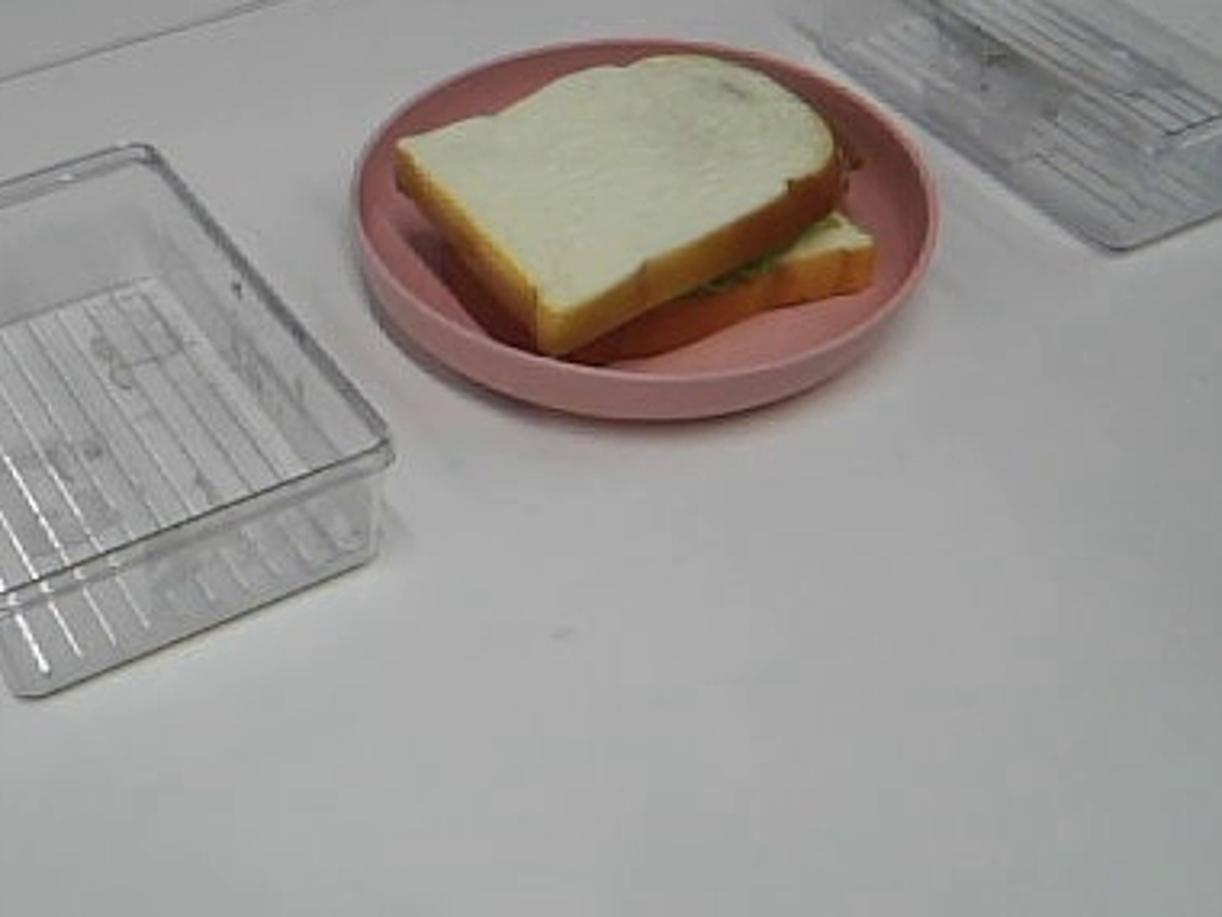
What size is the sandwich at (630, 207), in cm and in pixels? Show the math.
Actual size ~ 13.8 cm
Edges: (460, 262), (836, 141)
Size in the image = sqrt((836 - 460)**2 + (262 - 141)**2) = 395 px
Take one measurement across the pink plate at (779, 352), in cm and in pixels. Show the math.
Actual size ~ 20.4 cm
Edges: (358, 230), (934, 230)
Size in the image = 934 - 358 = 576 px
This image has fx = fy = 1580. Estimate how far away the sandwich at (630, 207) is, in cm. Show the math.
Distance = focal length * actual size / size in the image = 1580 * 13.8 / 395 = 55.2 cm
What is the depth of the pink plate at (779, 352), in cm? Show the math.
Distance = focal length * actual size / size in the image = 1580 * 20.4 / 576 = 56.0 cm
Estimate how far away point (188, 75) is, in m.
0.693
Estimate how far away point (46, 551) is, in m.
0.506
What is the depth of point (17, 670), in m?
0.463
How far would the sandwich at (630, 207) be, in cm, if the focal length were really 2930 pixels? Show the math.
Distance = focal length * actual size / size in the image = 2930 * 13.8 / 395 = 102.4 cm
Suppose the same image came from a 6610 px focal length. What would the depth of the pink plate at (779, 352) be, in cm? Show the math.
Distance = focal length * actual size / size in the image = 6610 * 20.4 / 576 = 234.1 cm
